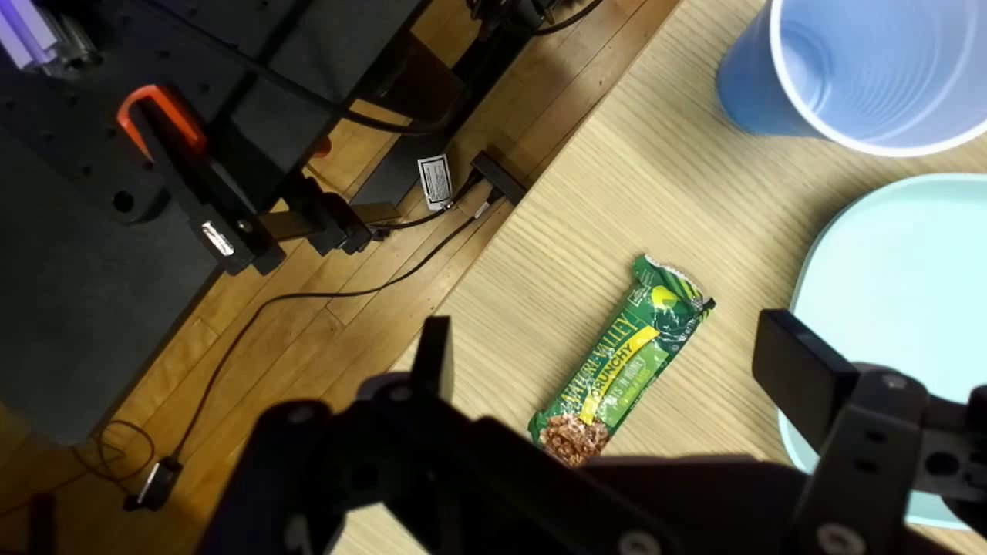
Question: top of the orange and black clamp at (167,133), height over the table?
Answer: 8.1 centimeters

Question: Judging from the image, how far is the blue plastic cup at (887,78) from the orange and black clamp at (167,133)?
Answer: 33.7 centimeters

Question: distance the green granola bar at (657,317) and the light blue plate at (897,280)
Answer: 13.7 centimeters

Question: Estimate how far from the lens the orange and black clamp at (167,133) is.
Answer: 27.5 centimeters

